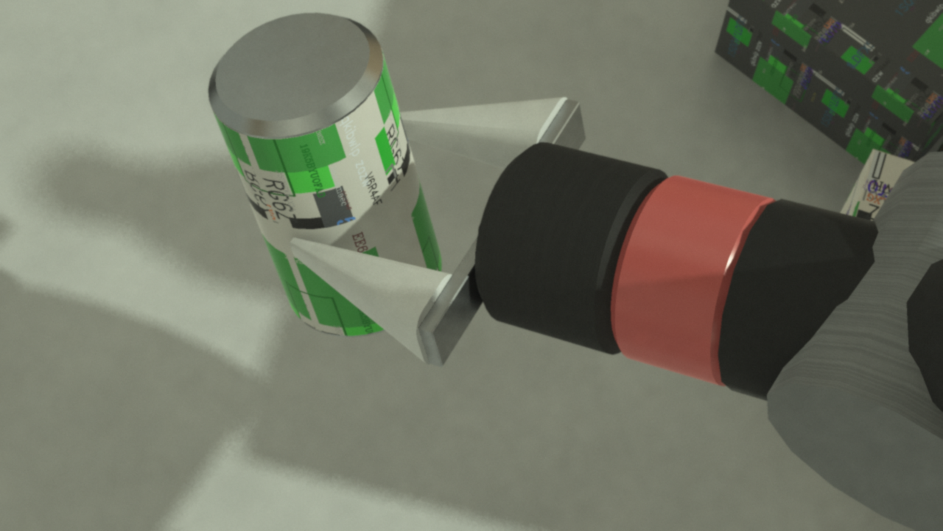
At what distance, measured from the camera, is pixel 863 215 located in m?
0.74

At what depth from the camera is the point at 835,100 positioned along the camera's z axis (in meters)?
0.91

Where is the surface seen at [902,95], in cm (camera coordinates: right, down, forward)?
(22.0, -8.6, 86.5)

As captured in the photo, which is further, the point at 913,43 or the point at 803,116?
the point at 803,116

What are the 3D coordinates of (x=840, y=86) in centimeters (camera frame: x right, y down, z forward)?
(19.4, -9.4, 89.1)

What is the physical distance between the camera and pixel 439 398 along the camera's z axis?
88.0cm

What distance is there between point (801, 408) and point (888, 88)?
1.194 ft

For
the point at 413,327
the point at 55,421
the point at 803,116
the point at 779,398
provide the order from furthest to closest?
1. the point at 803,116
2. the point at 55,421
3. the point at 413,327
4. the point at 779,398

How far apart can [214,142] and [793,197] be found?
319 mm

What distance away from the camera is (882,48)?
2.870 ft

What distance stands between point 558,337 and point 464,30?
0.39 meters

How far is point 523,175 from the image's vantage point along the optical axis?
0.60m

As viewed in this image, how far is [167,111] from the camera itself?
0.94 m

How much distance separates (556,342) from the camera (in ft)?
2.93

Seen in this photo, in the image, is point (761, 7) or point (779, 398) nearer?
point (779, 398)

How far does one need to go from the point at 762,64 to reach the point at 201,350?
0.34 meters

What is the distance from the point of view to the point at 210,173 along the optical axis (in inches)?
36.52

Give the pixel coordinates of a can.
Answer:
[322,155]
